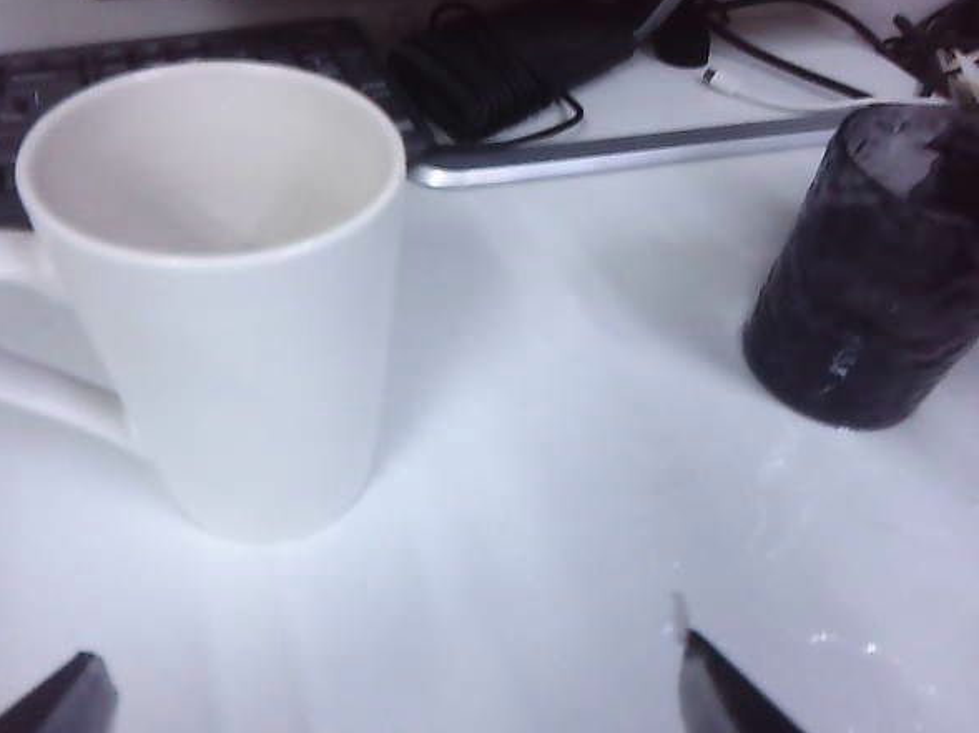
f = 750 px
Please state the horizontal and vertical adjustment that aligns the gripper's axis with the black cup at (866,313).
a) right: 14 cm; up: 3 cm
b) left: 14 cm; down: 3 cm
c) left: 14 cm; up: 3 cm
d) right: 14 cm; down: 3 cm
d
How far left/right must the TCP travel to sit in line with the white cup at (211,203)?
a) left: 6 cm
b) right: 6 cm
a
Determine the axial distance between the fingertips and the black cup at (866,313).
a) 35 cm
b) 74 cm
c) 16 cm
c
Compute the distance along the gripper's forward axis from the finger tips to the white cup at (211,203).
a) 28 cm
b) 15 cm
b
